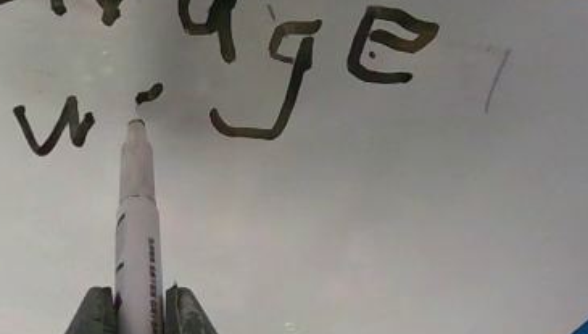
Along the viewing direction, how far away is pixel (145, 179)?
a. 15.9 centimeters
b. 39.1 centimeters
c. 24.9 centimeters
a
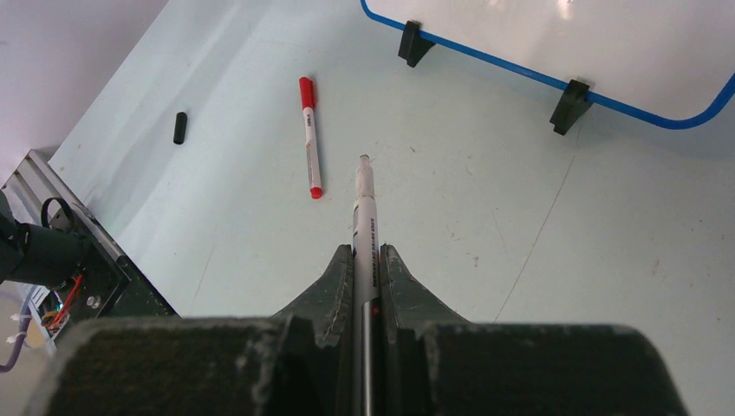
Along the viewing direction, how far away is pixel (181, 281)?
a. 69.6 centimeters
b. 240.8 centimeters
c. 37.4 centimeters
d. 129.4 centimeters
c
